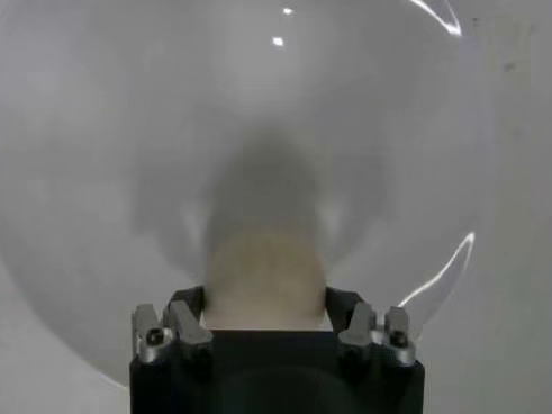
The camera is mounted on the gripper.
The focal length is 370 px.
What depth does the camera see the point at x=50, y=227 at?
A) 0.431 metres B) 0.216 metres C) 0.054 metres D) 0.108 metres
B)
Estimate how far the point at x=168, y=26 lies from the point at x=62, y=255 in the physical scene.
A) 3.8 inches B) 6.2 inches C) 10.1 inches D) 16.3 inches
B)
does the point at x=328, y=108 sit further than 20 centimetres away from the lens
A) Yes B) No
A)
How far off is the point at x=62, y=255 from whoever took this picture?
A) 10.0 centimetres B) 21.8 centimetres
B)
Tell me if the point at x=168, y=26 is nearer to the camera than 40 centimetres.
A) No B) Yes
B)
